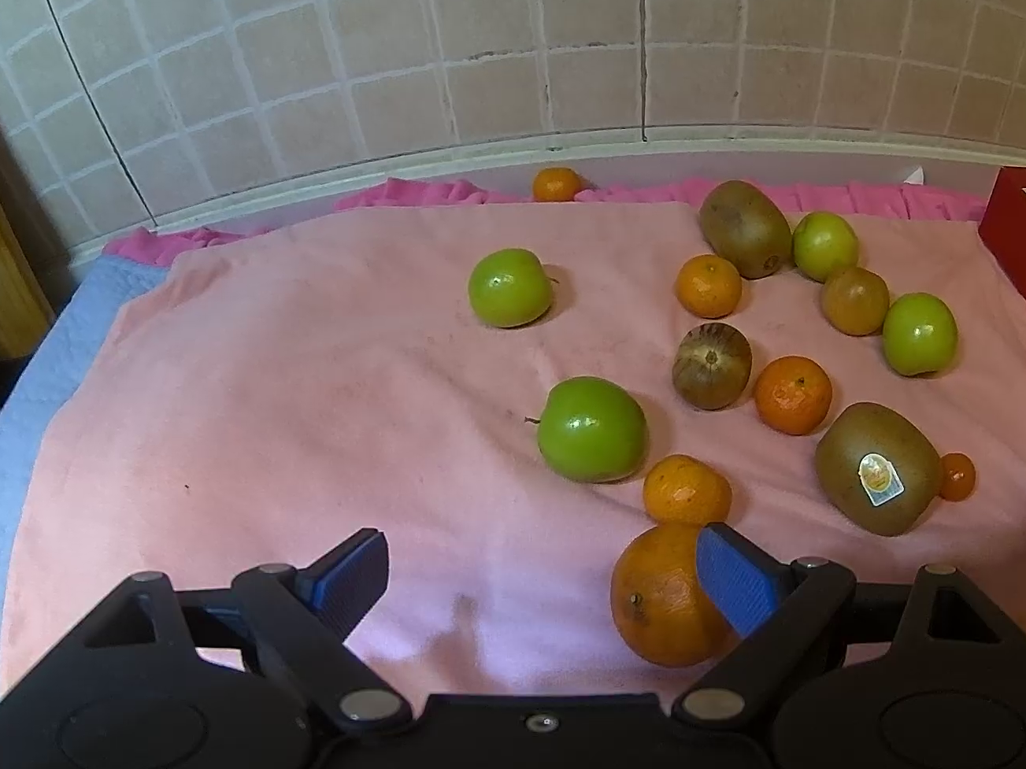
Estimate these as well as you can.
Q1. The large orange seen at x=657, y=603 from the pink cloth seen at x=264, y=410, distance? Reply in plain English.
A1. About 22.8 cm.

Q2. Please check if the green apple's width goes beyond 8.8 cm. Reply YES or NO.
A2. NO.

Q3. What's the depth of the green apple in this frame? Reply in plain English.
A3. About 26.6 cm from the camera.

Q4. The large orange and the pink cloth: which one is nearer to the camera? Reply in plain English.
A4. The large orange, it seems.

